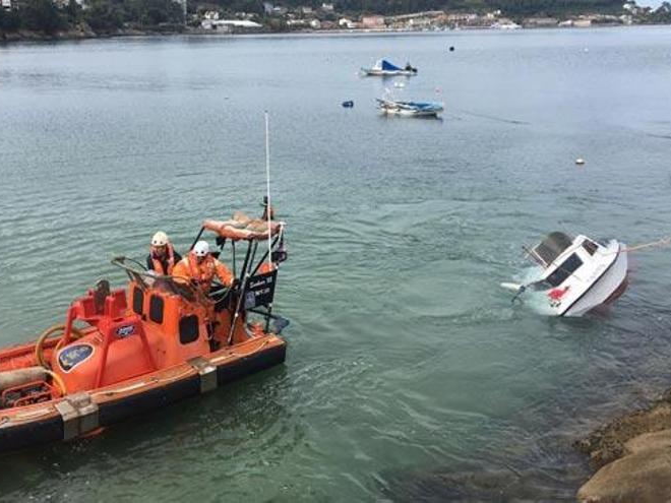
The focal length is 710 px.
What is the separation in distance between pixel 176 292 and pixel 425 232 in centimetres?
1030

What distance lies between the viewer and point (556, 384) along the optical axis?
1169cm

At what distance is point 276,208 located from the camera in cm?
2175

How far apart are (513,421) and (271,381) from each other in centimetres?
379

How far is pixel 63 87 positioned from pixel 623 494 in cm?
5813

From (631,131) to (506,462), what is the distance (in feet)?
105

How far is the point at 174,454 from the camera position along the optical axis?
9.60 meters

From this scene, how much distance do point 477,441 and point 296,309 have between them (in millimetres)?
5361

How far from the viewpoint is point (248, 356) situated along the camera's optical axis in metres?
10.9

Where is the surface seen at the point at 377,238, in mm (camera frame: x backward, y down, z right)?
(-18731, -349, 1109)

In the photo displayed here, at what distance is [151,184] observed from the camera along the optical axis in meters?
24.3

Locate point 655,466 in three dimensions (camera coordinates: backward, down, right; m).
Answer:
(-7.72, 2.32, 3.44)

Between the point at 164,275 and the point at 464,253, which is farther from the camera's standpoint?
the point at 464,253

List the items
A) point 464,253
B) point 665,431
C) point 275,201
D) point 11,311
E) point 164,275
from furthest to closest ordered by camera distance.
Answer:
1. point 275,201
2. point 464,253
3. point 11,311
4. point 164,275
5. point 665,431

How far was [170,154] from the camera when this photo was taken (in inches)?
1163

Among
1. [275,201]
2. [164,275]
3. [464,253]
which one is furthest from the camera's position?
[275,201]

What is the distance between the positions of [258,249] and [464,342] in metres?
6.63

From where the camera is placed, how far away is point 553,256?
15.6 meters

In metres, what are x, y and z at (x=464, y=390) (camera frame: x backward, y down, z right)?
(-11.52, 2.25, 2.08)

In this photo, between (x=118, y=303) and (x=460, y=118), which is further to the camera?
(x=460, y=118)

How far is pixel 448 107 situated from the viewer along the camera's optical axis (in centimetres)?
4736

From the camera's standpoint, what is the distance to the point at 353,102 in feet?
162

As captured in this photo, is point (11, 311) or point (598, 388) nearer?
point (598, 388)
